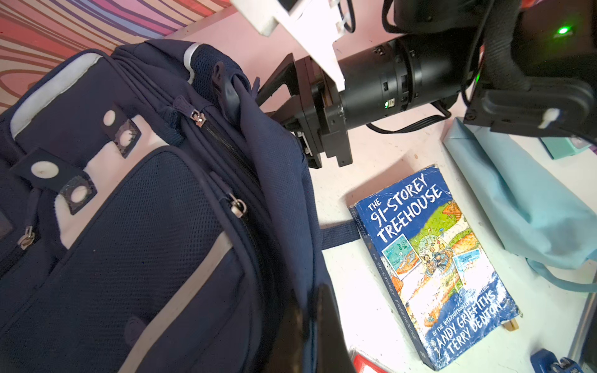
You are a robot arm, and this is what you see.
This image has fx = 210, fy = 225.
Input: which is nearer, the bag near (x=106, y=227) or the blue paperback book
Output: The bag.
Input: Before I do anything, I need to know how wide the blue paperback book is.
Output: 0.133 m.
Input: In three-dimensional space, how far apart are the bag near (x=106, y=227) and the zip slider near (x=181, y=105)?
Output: 0.105 m.
